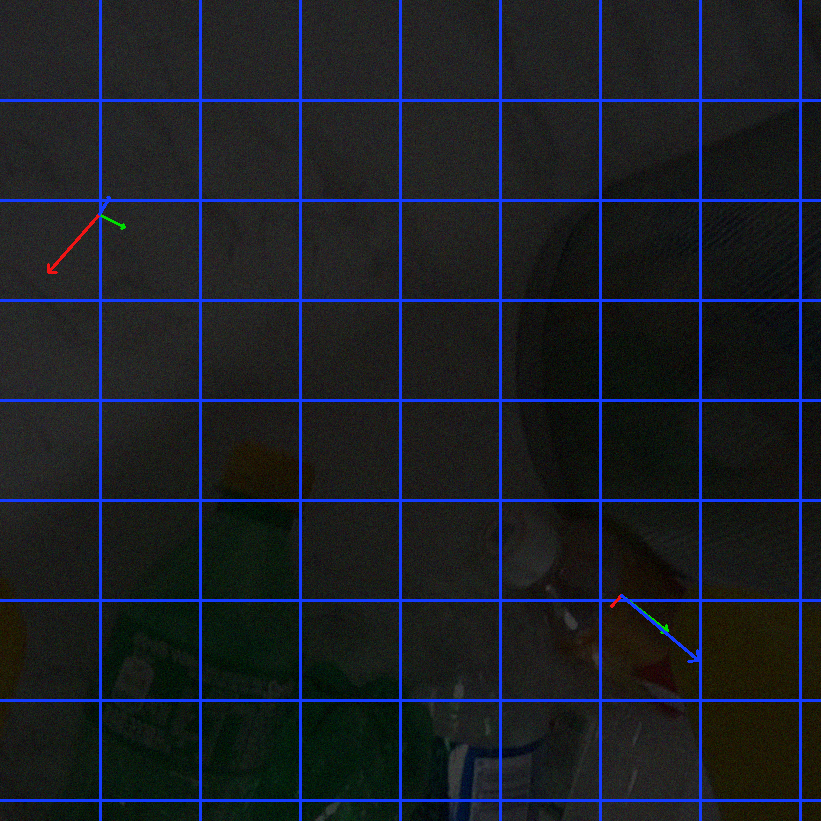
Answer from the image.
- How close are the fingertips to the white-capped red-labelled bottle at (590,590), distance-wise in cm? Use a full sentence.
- Distance from the claw tips to the white-capped red-labelled bottle at (590,590) is estimated at 21.1 centimetres.
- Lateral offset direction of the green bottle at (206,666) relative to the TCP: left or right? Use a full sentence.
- To bring the tool in line with the green bottle at (206,666), nudge it left.
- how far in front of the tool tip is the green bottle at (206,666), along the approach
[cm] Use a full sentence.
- Ignoring sideways offset, the green bottle at (206,666) is ahead of the fingertips along the tool axis by 5.8 centimetres.
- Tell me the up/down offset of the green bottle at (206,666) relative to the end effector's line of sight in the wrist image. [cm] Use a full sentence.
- For the arm to point straight at the green bottle at (206,666), its up/down shift in the gripper's own frame is 8.2 centimetres down.
